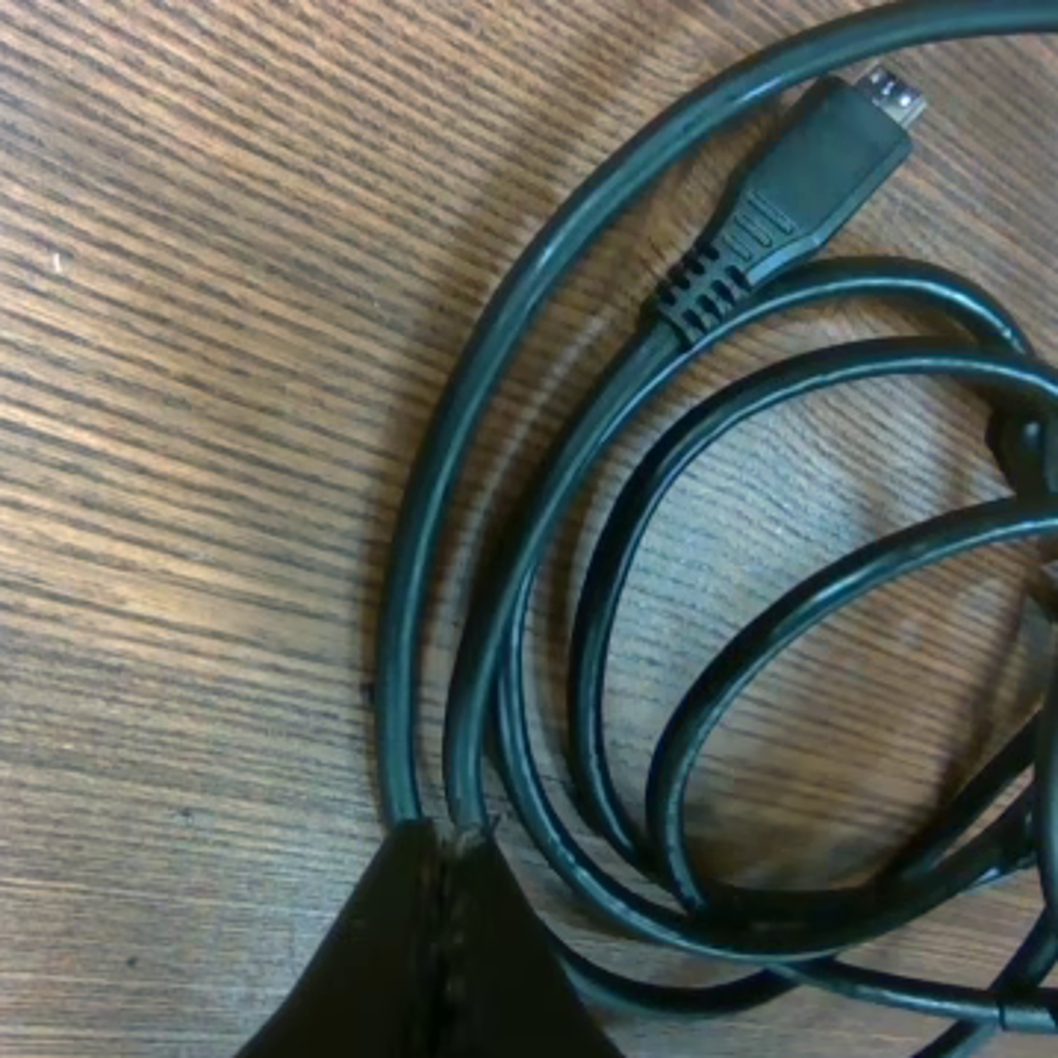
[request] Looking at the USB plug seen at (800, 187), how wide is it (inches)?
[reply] About 0.6 in
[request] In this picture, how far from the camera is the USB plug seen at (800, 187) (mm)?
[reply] About 123 mm
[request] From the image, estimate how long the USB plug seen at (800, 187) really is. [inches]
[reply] About 1.7 in
